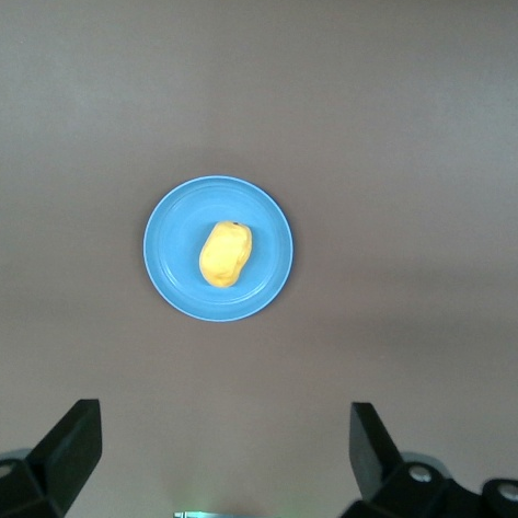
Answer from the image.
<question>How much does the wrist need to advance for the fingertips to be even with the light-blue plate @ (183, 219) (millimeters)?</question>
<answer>419 mm</answer>
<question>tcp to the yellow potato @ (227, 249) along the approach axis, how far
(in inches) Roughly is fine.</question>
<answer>15 in</answer>
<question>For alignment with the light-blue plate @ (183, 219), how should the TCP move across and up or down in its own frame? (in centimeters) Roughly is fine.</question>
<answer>9 cm left and 6 cm up</answer>
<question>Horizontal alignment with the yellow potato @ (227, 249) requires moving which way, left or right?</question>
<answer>left</answer>
